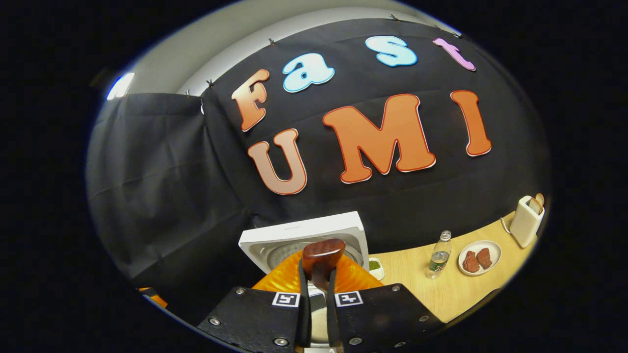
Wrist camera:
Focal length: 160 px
between the surface at column 405, row 150 and the glossy wooden spoon at column 322, row 260 which is further from camera It would be the surface at column 405, row 150.
between the surface at column 214, row 192 and the surface at column 333, row 71 which is further from camera It would be the surface at column 214, row 192.
between the surface at column 409, row 230 and the surface at column 413, row 274 which is further from camera It would be the surface at column 409, row 230.
between the surface at column 243, row 227 and the surface at column 424, row 135 which is further from camera It would be the surface at column 243, row 227.
Straight-line distance, the surface at column 333, row 71 to the glossy wooden spoon at column 322, row 260? approx 0.680 m
What is the Euclidean distance between the surface at column 405, row 150 and the surface at column 424, row 135? Estimated: 0.100 m.
Find the distance between the surface at column 409, row 230 and the surface at column 214, row 192. 0.981 m
